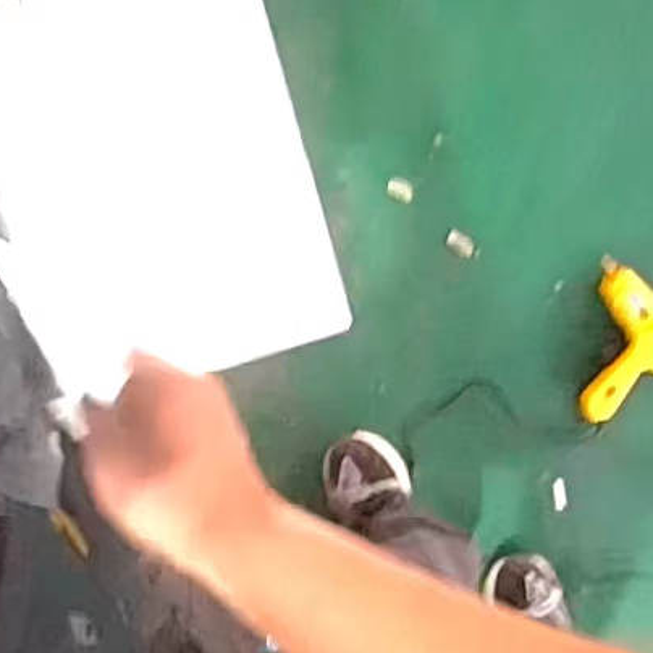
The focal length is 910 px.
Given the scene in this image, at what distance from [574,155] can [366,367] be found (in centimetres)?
38.6

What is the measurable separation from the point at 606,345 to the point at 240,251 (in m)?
0.60

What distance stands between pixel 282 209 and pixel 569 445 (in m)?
0.62

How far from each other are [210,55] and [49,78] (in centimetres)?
14.0

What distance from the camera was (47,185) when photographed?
783mm

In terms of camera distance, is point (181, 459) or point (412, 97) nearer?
point (181, 459)

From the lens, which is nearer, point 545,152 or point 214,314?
point 214,314

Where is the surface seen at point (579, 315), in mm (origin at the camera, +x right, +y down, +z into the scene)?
(337, -13, 1219)

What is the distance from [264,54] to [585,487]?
0.75 metres

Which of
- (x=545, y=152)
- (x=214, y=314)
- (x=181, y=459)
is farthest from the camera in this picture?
(x=545, y=152)

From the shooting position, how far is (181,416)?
433mm

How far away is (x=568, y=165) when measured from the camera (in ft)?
3.89

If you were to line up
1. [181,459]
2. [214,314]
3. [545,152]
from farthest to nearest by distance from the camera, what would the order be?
[545,152] → [214,314] → [181,459]

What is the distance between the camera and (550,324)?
122.4cm

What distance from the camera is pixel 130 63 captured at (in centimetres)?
79.1

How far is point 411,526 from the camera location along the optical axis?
1.08m

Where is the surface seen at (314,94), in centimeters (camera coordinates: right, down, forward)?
(-1.6, -29.9, 119.2)

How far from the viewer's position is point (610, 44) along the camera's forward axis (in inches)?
47.50

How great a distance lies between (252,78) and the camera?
0.82 m

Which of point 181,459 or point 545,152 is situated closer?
point 181,459

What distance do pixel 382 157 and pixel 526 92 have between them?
0.20m

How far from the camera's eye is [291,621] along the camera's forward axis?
0.40 metres

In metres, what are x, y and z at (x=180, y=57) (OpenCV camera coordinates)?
(-0.127, -0.234, 0.803)
